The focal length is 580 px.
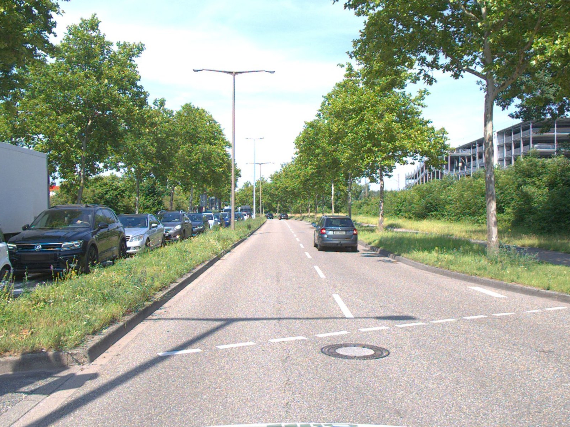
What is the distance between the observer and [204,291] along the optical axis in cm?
1063

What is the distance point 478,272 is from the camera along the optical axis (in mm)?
13796

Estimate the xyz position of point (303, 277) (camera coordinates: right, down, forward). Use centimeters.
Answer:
(42, 140, 1329)

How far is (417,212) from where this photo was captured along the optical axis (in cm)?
6499

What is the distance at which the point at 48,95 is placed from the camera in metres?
31.4

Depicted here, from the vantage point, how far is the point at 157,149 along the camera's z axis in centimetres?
4813

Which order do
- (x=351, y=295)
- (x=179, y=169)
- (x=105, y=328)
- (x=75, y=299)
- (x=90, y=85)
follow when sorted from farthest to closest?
(x=179, y=169), (x=90, y=85), (x=351, y=295), (x=75, y=299), (x=105, y=328)

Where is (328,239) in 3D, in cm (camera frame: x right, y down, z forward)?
(172, 97, 2291)

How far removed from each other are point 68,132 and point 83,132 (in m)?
6.72

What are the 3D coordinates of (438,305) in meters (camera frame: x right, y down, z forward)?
(2.54, 1.45, 9.55)

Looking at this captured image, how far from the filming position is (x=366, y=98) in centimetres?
3543

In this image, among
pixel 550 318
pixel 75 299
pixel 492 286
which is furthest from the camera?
pixel 492 286

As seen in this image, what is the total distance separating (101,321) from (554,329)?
19.1ft

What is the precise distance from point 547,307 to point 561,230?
25519 mm

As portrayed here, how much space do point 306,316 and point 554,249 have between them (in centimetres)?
1740

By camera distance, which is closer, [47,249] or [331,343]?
[331,343]

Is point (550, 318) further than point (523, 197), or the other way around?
point (523, 197)

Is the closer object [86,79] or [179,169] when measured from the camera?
[86,79]

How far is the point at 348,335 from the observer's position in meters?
6.99

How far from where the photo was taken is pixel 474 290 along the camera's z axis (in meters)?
11.6

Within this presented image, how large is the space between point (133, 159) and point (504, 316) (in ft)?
135

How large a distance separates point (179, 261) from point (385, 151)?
28.0m

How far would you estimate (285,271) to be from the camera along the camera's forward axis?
1447 cm
